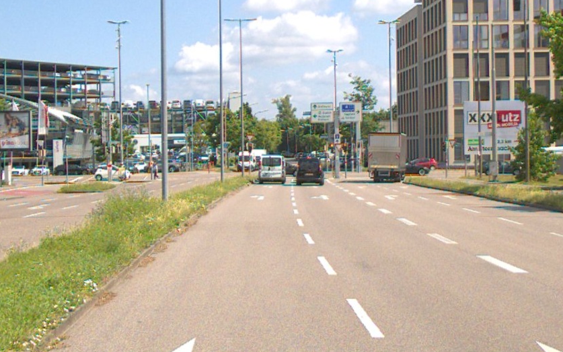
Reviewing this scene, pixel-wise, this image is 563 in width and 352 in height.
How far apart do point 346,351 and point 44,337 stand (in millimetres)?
2547

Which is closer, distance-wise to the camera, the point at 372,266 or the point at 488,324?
the point at 488,324

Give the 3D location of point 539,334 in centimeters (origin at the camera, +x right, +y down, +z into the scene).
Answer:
(246, 143, 1037)

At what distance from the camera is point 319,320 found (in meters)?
11.2

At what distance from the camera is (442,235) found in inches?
976

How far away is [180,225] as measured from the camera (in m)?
25.5

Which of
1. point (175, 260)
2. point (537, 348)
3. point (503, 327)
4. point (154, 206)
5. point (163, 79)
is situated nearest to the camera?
point (537, 348)

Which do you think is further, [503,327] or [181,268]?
[181,268]

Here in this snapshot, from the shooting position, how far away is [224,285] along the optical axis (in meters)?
14.4

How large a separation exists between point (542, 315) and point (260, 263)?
22.5 ft

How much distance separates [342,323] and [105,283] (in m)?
3.51

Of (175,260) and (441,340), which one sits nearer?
(441,340)

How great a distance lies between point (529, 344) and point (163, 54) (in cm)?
2362

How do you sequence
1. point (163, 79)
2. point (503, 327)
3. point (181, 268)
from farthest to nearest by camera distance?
point (163, 79)
point (181, 268)
point (503, 327)

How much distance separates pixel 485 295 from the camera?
1354 centimetres

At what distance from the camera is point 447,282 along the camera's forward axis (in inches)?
593

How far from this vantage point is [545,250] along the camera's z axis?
2077 cm

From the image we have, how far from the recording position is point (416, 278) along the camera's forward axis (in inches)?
611

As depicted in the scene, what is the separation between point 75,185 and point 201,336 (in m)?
65.0

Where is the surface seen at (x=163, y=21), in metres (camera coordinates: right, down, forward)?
(-3.48, -4.36, 32.09)

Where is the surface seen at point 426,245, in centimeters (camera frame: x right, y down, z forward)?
(291, 133, 2172)

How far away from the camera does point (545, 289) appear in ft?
47.1

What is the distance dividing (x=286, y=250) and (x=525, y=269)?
489cm
